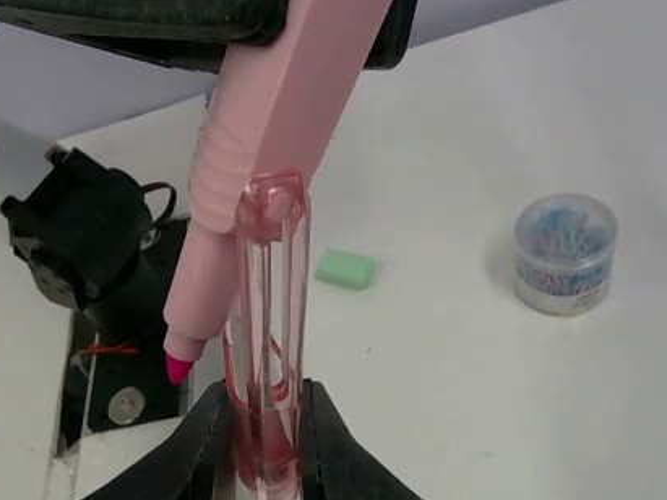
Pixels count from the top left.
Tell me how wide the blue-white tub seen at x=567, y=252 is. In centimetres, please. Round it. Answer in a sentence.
The physical width of the blue-white tub seen at x=567, y=252 comes out to 5 cm.
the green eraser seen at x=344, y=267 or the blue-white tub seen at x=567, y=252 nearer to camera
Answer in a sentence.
In the comparison between the green eraser seen at x=344, y=267 and the blue-white tub seen at x=567, y=252, the closer to the camera is the blue-white tub.
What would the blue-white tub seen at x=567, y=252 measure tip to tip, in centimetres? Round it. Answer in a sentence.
In the real world, the longest dimension of the blue-white tub seen at x=567, y=252 is about 8 cm.
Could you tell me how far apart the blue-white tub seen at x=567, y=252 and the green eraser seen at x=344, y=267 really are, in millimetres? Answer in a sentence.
The Euclidean distance from the blue-white tub seen at x=567, y=252 to the green eraser seen at x=344, y=267 measures 154 mm.
